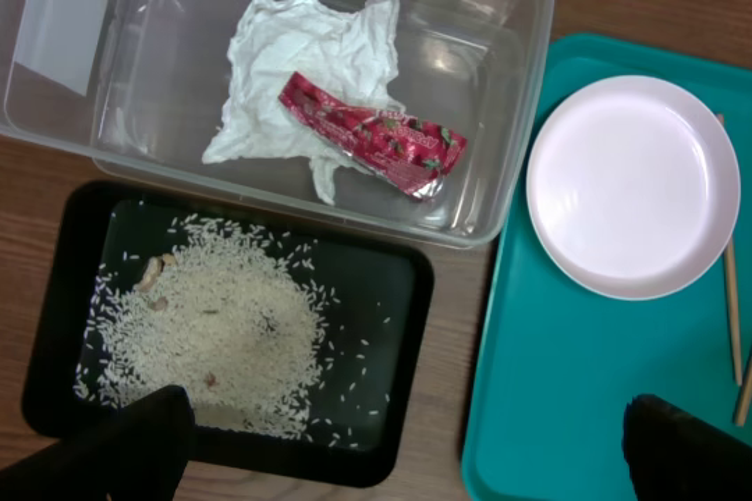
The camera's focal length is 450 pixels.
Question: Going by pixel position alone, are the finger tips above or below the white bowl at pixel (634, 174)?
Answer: Below.

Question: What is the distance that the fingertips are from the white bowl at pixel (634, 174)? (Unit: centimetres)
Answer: 36.8 cm.

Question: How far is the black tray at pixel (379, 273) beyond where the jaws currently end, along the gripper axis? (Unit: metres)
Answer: 0.258 m.

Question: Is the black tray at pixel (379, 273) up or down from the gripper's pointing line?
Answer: Down.

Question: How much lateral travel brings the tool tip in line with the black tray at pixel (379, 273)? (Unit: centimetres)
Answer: Left 2.6 cm.

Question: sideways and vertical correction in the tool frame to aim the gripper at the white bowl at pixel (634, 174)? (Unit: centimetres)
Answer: Right 19.3 cm; down 3.9 cm.

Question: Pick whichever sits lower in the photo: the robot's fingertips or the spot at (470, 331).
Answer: The robot's fingertips.

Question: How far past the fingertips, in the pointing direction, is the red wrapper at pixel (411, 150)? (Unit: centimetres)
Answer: 26.6 cm.

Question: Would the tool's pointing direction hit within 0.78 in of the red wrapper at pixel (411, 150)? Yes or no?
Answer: Yes.

